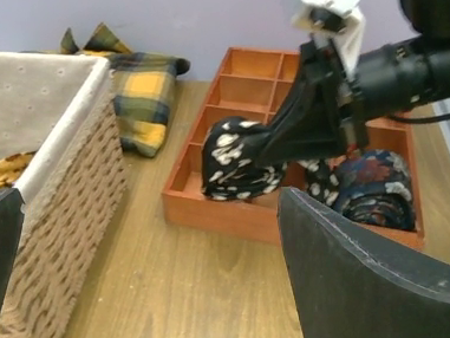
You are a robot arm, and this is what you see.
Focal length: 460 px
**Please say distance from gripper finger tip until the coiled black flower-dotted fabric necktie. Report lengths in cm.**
Approx. 35.4 cm.

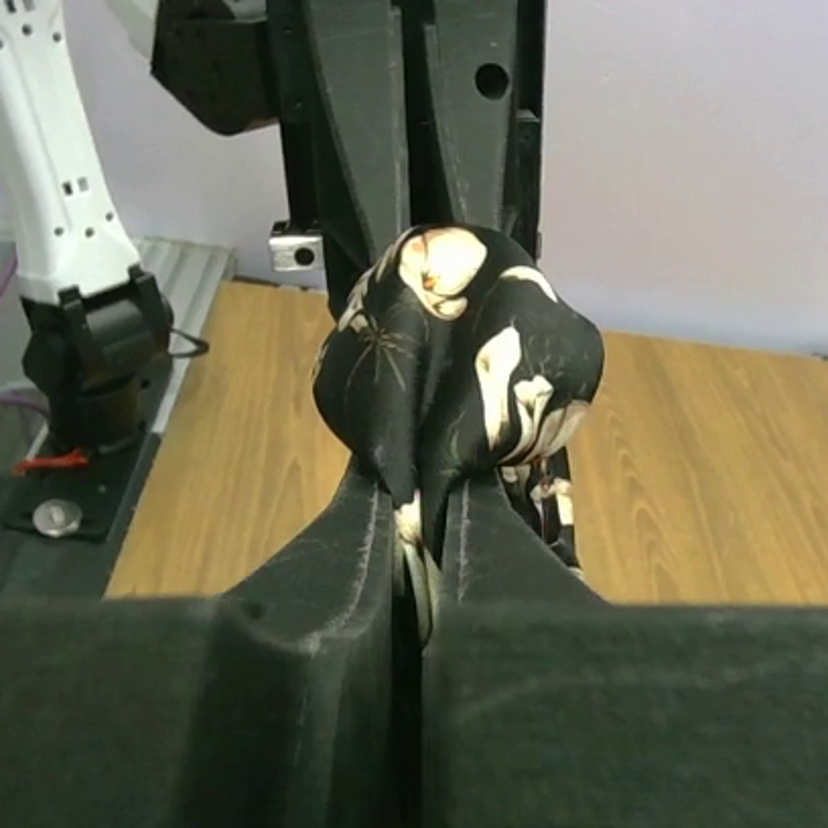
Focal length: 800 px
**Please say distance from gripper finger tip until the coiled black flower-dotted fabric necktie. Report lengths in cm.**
Approx. 3.3 cm.

